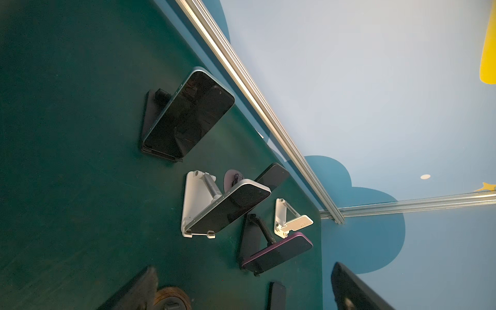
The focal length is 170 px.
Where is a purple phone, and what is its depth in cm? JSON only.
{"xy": [279, 252], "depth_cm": 35.0}
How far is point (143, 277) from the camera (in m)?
0.081
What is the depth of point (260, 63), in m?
0.429
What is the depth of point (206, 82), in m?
0.211
